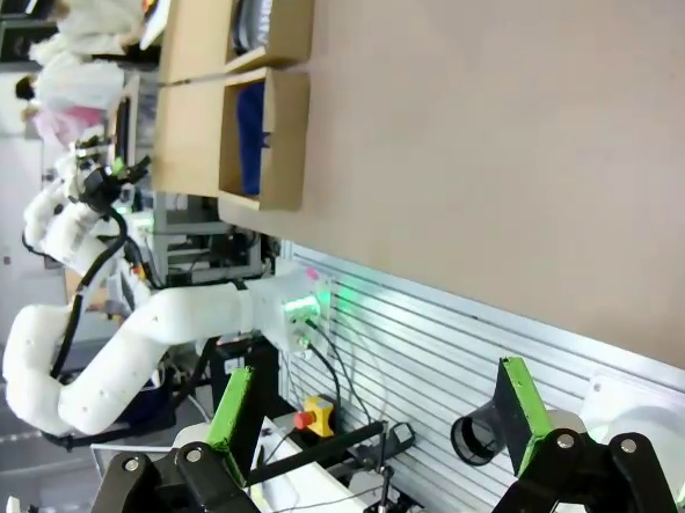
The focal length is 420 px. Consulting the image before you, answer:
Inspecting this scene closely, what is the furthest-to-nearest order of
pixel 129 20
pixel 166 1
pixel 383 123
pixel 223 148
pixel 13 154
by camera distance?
pixel 13 154 → pixel 129 20 → pixel 166 1 → pixel 223 148 → pixel 383 123

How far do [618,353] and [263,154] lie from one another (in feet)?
2.016

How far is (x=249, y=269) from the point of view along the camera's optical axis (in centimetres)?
274.4

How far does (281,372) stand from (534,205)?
3.022ft

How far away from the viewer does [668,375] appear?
1.301 ft

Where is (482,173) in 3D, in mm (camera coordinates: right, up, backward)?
(160, 96, -459)

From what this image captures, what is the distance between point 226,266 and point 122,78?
240.6 cm

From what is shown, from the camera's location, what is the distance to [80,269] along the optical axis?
888 mm

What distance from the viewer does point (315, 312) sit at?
95.6 cm

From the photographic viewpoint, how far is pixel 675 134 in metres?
0.284

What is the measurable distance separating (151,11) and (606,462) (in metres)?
2.246

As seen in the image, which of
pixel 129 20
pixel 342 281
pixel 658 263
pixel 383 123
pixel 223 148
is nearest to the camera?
pixel 658 263

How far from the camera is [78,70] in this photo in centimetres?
308.7

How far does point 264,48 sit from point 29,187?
5.653m

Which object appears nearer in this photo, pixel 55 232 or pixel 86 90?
pixel 55 232

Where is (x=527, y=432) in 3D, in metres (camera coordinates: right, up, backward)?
(0.048, -0.046, -0.096)

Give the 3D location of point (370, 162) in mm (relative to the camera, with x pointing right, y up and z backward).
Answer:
(40, 137, -604)

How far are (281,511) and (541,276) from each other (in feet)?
3.299

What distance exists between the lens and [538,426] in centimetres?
9.5

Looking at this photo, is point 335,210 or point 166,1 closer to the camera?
point 335,210

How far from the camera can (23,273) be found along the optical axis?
4616mm

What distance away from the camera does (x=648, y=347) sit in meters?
0.320
